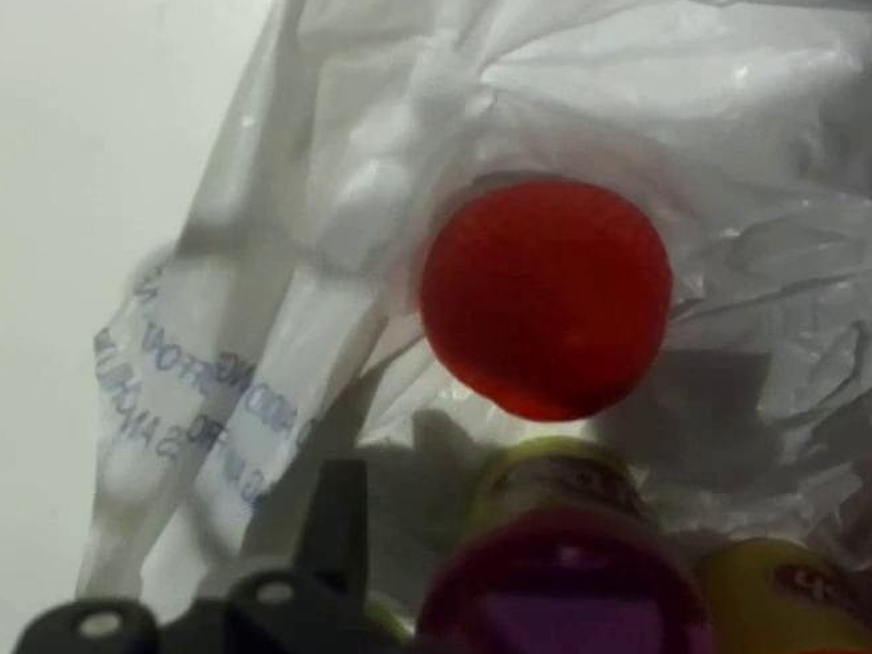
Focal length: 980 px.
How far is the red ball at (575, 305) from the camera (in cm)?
17.3
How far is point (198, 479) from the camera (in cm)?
17.4
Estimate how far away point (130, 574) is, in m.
0.177
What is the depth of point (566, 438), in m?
0.206
